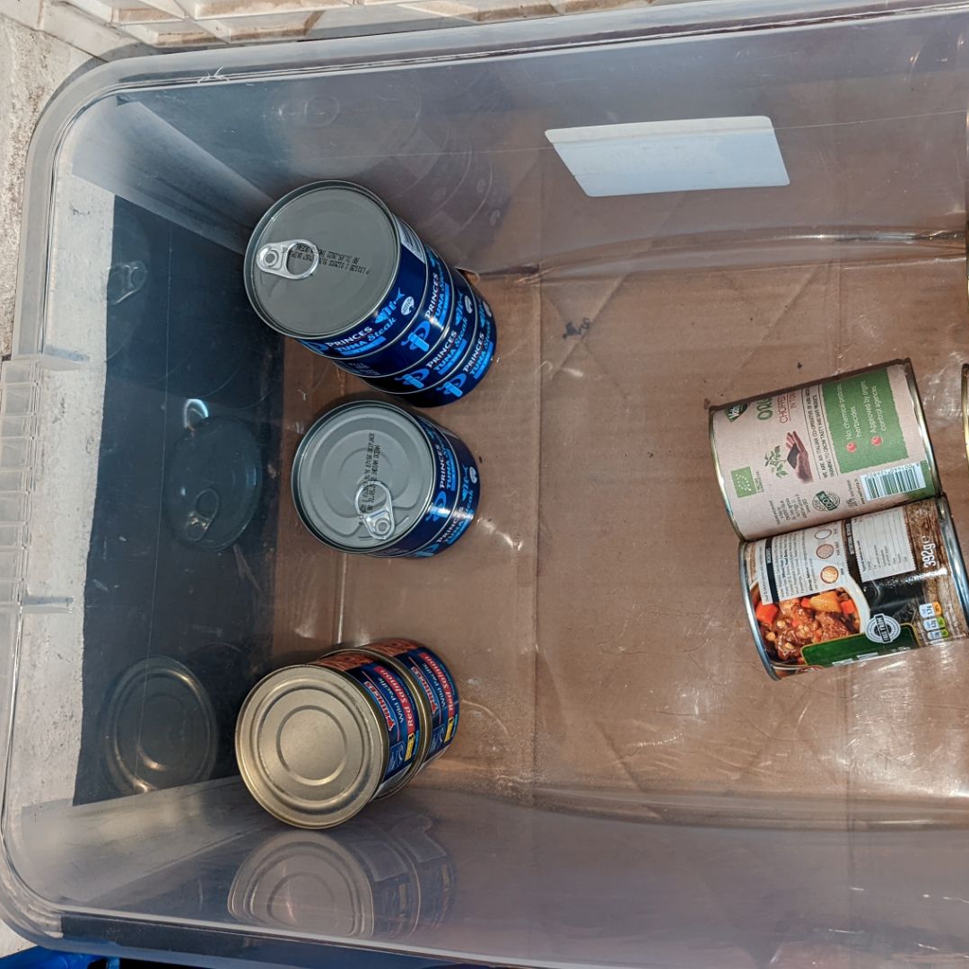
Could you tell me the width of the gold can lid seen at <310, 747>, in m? 0.073 metres.
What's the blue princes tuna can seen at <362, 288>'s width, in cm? 6.8 centimetres.
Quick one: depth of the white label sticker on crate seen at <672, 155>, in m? 0.541 metres.
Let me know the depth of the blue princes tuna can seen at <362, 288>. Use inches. 20.1 inches.
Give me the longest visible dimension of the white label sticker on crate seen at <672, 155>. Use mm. 100 millimetres.
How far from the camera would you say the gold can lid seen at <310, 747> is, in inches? 21.0 inches.
